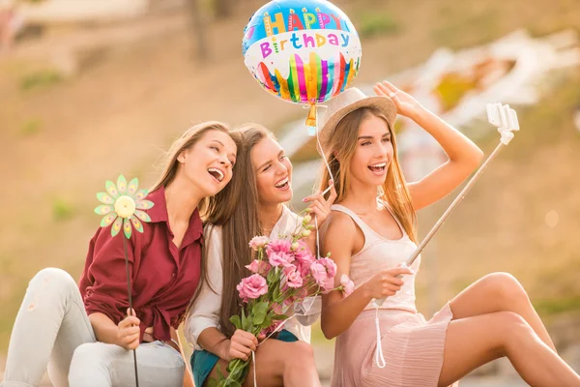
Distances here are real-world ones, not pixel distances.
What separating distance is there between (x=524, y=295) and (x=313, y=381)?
677 mm

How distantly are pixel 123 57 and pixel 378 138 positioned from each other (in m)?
16.4

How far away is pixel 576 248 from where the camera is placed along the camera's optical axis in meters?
18.0

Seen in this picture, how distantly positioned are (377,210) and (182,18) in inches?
651

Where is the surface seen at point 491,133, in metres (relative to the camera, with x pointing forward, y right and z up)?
(18.52, 1.99, 0.60)

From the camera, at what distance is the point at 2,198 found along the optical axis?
20625 mm

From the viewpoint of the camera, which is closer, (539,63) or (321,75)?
(321,75)

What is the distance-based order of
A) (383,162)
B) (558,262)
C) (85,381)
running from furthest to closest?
(558,262) → (383,162) → (85,381)

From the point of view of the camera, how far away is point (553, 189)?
61.1ft

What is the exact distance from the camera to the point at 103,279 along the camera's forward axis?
5.44 m

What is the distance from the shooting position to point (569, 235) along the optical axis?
18.2 metres

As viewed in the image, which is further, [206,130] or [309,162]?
[309,162]

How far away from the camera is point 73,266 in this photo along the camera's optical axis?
1933cm

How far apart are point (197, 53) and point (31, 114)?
201cm

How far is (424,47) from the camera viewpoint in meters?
20.2

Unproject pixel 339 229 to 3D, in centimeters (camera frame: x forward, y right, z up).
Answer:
(557, 15, -11)

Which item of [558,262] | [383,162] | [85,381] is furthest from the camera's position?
[558,262]

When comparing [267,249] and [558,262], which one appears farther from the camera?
[558,262]

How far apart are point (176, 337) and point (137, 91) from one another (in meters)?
15.7

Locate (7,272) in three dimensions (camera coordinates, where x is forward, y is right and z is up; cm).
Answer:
(1969, -296, -83)

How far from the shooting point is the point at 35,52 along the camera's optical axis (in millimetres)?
22062

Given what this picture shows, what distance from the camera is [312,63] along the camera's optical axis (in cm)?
570

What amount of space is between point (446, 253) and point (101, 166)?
4.39 metres
